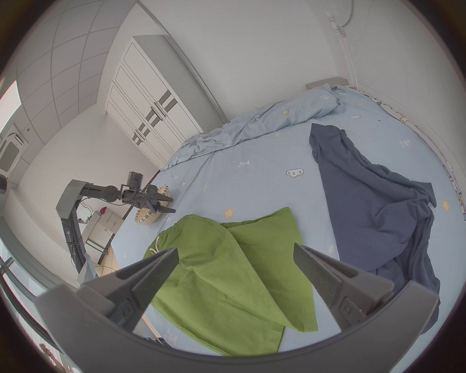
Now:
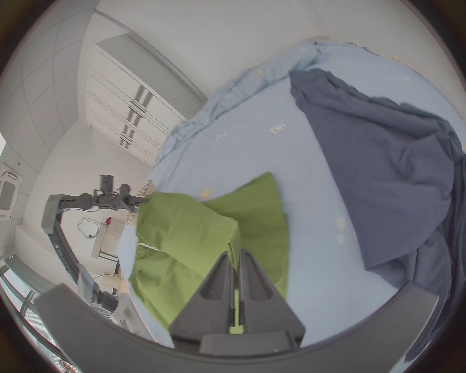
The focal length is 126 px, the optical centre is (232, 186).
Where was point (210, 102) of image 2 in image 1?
[233, 125]
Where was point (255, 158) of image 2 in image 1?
[275, 193]
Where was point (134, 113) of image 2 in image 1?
[154, 114]
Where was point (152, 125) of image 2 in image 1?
[169, 130]
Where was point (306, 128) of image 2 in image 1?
[318, 178]
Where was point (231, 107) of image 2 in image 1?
[253, 137]
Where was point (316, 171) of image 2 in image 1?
[320, 213]
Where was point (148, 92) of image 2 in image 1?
[173, 99]
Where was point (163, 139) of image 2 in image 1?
[177, 145]
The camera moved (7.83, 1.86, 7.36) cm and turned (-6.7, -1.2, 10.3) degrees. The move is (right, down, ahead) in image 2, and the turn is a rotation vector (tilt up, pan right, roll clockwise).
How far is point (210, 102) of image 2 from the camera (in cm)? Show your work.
In image 1: (233, 125)
Lens distortion: too large to triangulate
Depth ≈ 69.3 cm
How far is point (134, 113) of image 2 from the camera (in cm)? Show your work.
In image 1: (154, 114)
Lens distortion: too large to triangulate
Depth ≈ 119.8 cm
